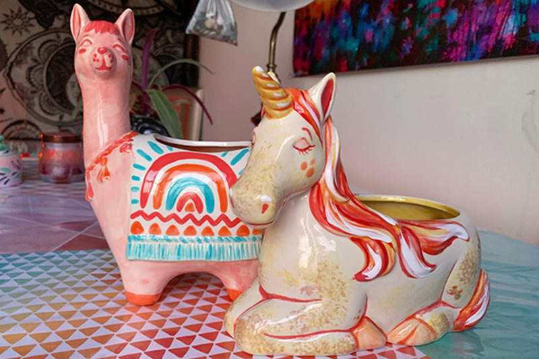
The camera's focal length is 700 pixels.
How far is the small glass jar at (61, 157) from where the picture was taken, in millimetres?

About 1110 mm.

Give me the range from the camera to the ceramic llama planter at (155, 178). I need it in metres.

About 0.611 m.

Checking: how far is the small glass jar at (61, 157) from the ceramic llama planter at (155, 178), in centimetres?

About 55.0 cm.

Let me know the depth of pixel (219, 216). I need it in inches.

About 24.2 in.

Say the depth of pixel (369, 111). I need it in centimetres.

About 117.9 cm.

